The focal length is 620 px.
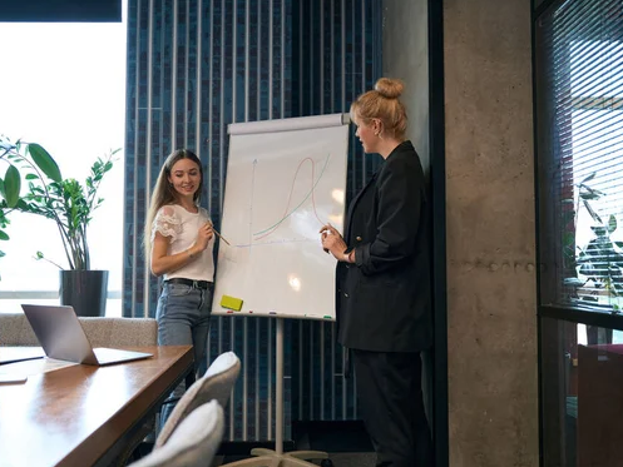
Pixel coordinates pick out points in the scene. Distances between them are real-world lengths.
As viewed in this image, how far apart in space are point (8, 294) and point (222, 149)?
1.75m

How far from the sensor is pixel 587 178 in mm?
2050

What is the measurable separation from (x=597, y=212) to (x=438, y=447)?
3.59 feet

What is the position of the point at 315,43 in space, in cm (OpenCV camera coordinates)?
(2, -120, 395)

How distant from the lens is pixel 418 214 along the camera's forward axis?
2.29 m

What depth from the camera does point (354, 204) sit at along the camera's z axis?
254cm

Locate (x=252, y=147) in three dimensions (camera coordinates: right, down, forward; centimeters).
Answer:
(-31, -45, 328)

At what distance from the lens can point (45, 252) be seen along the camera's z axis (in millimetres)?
3842

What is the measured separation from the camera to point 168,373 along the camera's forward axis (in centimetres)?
146

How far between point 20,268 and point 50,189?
33.3 inches

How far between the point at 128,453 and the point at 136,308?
2189 mm

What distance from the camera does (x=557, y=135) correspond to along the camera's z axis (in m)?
2.29

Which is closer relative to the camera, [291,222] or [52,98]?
[291,222]

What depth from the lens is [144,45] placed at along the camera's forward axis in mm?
3492

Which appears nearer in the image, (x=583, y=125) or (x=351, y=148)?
(x=583, y=125)

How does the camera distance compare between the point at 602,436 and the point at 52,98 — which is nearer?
the point at 602,436

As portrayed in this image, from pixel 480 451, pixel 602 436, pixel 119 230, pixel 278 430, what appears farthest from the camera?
pixel 119 230

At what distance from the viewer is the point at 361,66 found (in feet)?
12.9

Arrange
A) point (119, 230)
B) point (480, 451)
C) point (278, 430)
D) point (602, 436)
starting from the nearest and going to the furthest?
1. point (602, 436)
2. point (480, 451)
3. point (278, 430)
4. point (119, 230)

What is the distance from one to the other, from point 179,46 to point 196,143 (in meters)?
0.56

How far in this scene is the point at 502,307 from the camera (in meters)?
2.46

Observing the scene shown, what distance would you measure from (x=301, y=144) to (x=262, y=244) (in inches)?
21.5

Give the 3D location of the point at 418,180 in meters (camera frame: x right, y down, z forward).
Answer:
(0.39, -0.19, 2.32)
